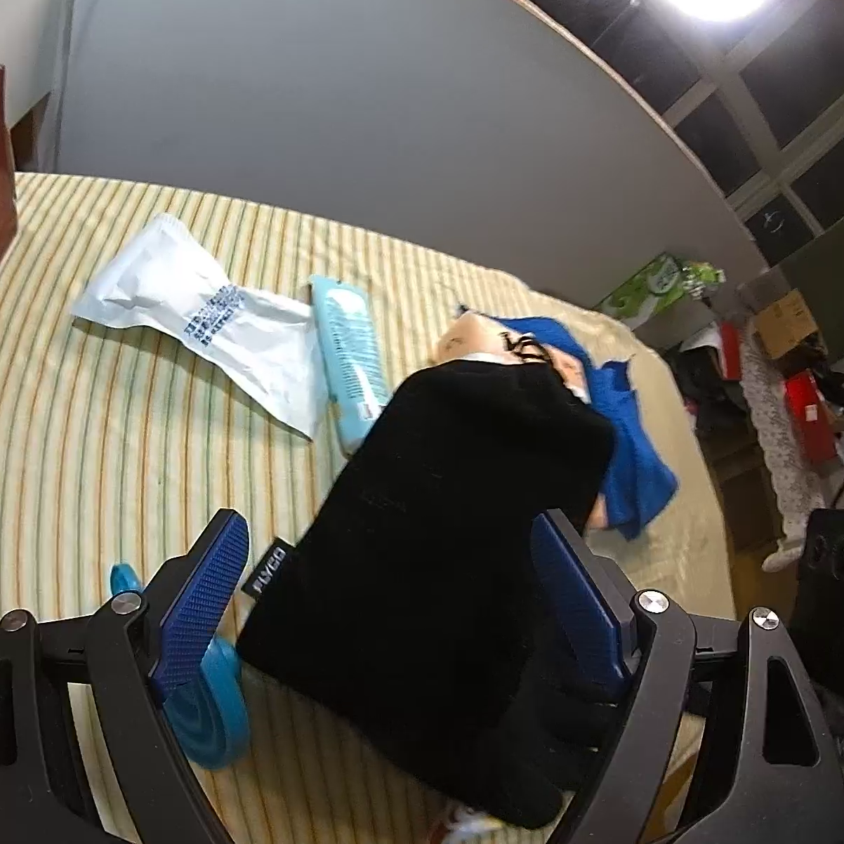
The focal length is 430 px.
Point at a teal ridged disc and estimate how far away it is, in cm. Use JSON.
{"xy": [215, 710], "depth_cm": 9.4}
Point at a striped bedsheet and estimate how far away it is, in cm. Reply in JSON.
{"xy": [67, 437], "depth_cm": 13.5}
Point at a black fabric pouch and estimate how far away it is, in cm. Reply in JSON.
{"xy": [433, 529], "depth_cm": 13.6}
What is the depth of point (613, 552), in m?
0.247
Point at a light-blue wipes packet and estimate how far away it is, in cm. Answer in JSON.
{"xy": [353, 359], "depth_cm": 20.0}
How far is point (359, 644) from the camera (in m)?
0.122
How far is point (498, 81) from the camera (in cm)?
44.3
